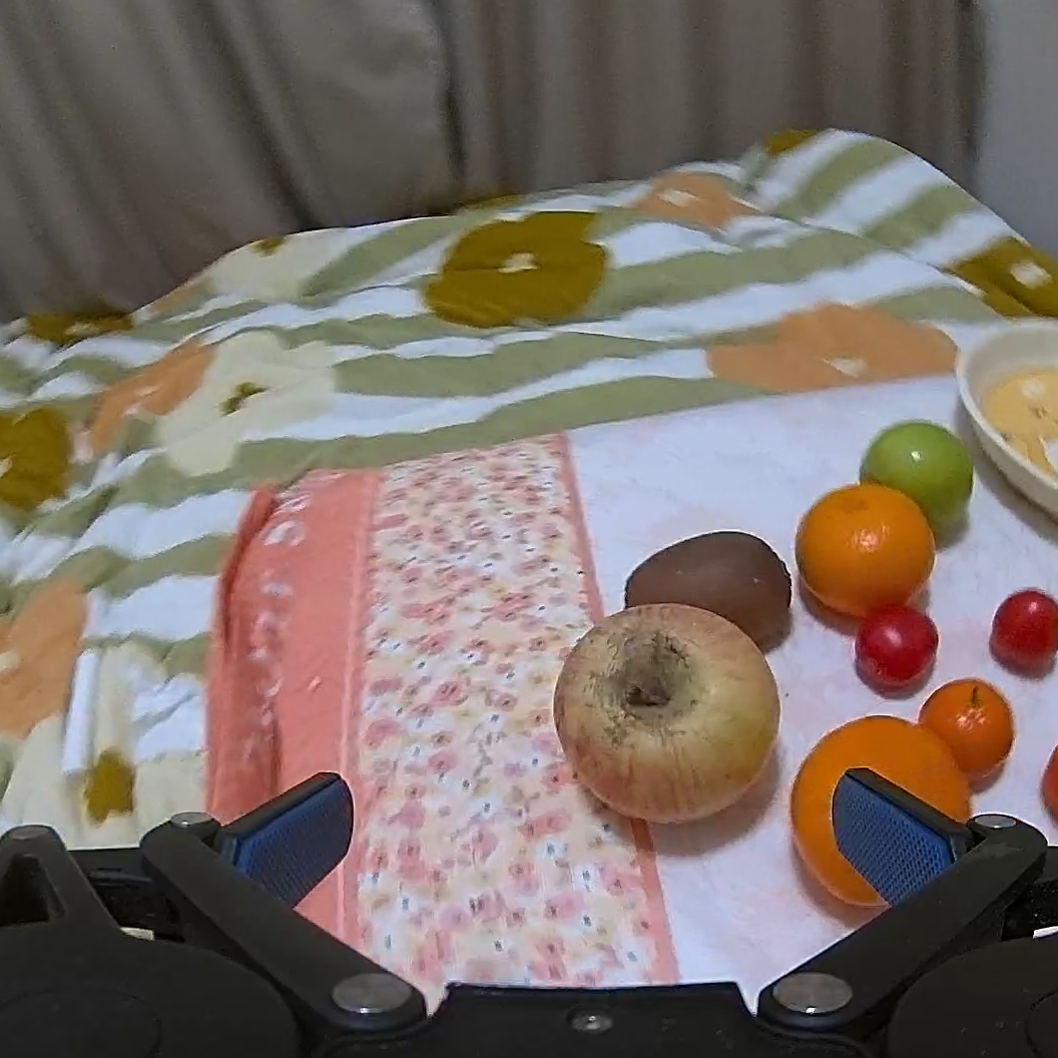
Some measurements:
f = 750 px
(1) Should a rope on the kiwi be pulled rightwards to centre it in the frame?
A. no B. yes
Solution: A
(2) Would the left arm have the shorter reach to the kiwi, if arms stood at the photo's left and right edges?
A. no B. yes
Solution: A
